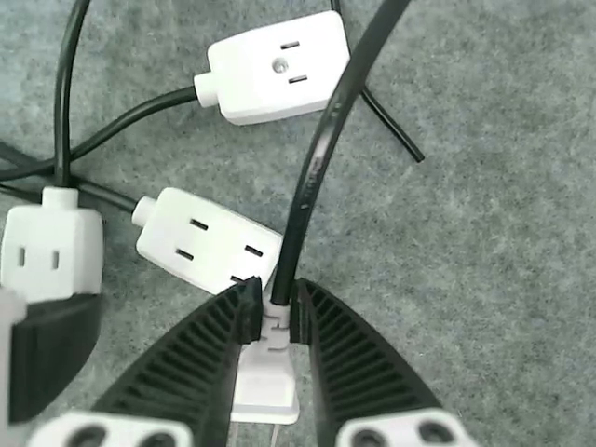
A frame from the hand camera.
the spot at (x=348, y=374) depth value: 9 centimetres
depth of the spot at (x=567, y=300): 18 centimetres
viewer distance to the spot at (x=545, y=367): 18 centimetres
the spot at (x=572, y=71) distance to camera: 17 centimetres
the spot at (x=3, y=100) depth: 17 centimetres
